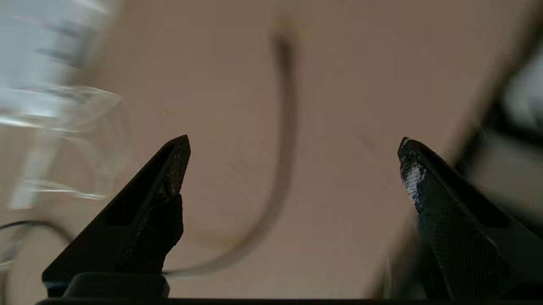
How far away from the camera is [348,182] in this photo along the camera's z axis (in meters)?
0.287

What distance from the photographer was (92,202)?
39.2 centimetres

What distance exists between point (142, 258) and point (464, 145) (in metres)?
0.285

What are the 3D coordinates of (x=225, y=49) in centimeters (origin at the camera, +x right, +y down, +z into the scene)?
(-5.6, -13.5, 35.1)

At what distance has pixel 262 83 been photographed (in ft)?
1.087

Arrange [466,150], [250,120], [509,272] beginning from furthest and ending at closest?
[250,120]
[466,150]
[509,272]

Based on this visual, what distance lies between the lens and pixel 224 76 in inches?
13.73

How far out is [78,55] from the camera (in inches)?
15.96

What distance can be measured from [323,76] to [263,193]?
0.148 meters

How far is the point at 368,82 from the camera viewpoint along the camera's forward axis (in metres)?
0.289

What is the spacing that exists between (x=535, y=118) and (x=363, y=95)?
147 millimetres

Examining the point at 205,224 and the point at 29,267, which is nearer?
the point at 205,224

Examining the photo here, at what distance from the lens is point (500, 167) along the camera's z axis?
25.4 cm

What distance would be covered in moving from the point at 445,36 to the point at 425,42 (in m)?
0.018

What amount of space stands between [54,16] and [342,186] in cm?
46.3

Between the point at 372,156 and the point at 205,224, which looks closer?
the point at 372,156

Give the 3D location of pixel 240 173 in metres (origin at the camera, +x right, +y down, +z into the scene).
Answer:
(-0.036, 0.022, 0.332)

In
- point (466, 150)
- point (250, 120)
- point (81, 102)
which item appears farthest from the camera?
point (81, 102)

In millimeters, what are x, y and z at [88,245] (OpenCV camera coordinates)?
(-44, 22, 66)

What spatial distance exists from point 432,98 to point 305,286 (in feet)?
0.760

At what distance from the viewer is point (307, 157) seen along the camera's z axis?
0.305m

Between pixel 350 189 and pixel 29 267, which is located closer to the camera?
pixel 350 189

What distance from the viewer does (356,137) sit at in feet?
0.944
